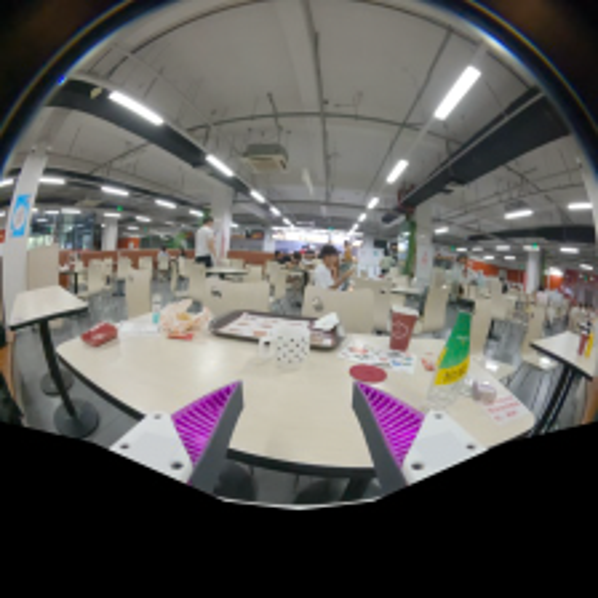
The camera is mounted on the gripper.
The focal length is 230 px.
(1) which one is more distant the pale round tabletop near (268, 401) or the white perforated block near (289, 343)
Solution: The white perforated block
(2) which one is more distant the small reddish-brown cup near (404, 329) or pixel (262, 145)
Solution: Pixel (262, 145)
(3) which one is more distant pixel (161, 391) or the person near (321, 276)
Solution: The person near (321, 276)
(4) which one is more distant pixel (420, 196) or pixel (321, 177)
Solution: Pixel (321, 177)
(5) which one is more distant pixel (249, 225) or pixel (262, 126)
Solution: Pixel (249, 225)
